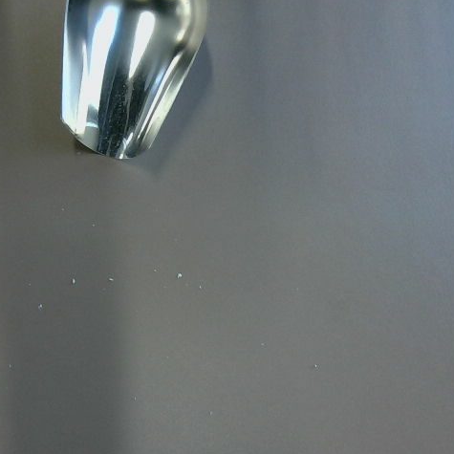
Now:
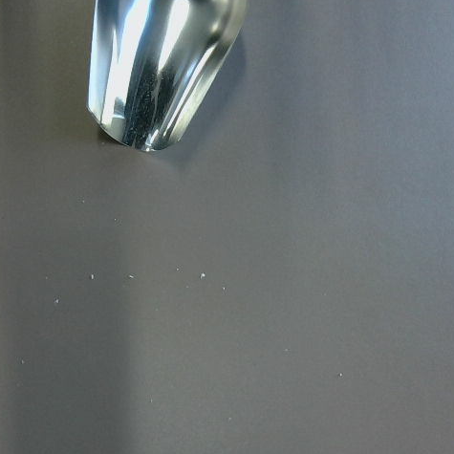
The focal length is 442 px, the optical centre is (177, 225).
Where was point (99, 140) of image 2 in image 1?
[75, 149]
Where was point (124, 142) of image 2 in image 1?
[99, 151]
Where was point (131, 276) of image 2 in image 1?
[111, 279]
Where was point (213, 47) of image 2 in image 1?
[179, 55]
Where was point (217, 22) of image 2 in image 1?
[182, 32]
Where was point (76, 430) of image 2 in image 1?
[64, 430]
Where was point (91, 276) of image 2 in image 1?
[72, 281]
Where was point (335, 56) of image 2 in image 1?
[297, 61]
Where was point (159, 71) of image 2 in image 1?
[129, 82]
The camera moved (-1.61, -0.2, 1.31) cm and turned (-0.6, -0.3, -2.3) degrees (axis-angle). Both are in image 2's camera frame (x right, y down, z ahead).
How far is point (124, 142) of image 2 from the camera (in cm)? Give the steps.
In image 1: (99, 151)
Lens distortion: small
Without the rotation = (99, 151) rotated by (0.6, 0.3, 2.3) degrees = (104, 143)
Disparity in x = 104 - 124 = -20 px
Pixels from centre = 104 - 177 = -73 px
Depth = (focal length * move right - pixels from centre * move ahead) / disparity = (442 * (-1.61) - (-73) * 1.31) / (-20) = (-711.62 - (-95.63)) / (-20) = -615.99 / (-20) = 30.8 cm
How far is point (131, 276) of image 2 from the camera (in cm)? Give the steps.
In image 1: (111, 279)
Lens distortion: small
Without the rotation = (111, 279) rotated by (0.6, 0.3, 2.3) degrees = (111, 272)
Disparity in x = 111 - 131 = -20 px
Pixels from centre = 111 - 177 = -66 px
Depth = (focal length * move right - pixels from centre * move ahead) / disparity = (442 * (-1.61) - (-66) * 1.31) / (-20) = (-711.62 - (-86.46)) / (-20) = -625.16 / (-20) = 31.3 cm
